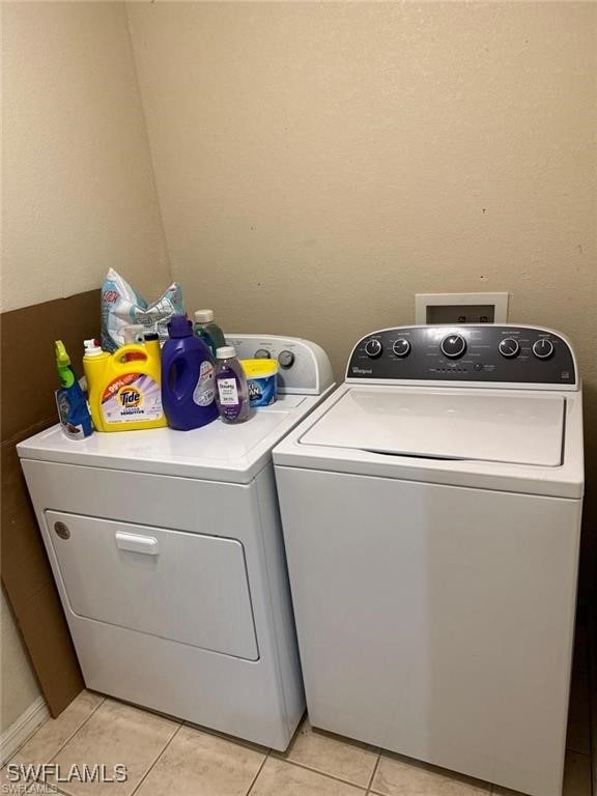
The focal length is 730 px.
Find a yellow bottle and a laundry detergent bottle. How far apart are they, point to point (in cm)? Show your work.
Yellow bottle: pixel (124, 386), depth: about 184.7 cm
Laundry detergent bottle: pixel (187, 377), depth: about 180.5 cm
Gap across the image: about 16.5 cm
Depth gap = 184.7 - 180.5 = 4.2 cm
Straight-line distance = sqrt(gap across the image^2 + depth gap^2) = sqrt(16.5^2 + 4.2^2) = 17.0 cm
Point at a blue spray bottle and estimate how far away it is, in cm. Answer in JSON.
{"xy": [70, 399], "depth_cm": 181.9}
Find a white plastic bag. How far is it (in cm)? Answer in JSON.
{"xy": [135, 310], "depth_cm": 198.5}
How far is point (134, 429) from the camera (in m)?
1.871
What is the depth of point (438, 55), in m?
1.861
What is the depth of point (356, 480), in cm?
157.0
